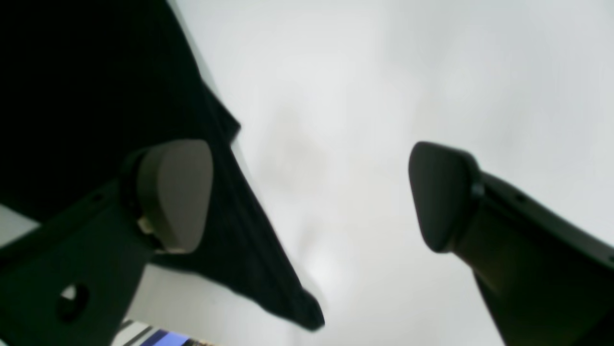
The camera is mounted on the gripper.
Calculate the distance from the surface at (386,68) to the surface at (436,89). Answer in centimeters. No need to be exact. 5
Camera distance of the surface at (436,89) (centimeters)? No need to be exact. 24
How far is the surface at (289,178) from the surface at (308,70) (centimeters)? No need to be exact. 10
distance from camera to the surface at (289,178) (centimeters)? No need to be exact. 26
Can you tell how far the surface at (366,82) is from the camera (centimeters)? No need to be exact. 24
